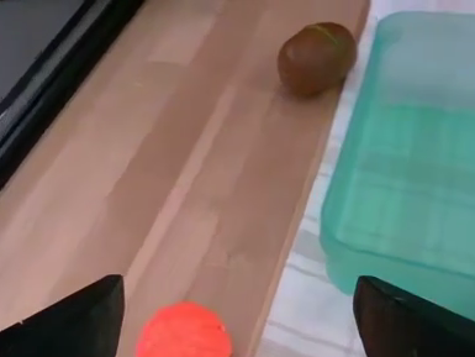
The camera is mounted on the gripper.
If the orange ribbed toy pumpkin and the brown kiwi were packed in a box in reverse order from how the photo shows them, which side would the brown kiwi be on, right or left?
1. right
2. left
2. left
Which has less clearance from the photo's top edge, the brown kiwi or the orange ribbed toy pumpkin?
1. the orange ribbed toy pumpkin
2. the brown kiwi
2. the brown kiwi
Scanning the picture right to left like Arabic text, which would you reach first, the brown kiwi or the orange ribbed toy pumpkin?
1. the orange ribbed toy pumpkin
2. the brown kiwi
2. the brown kiwi
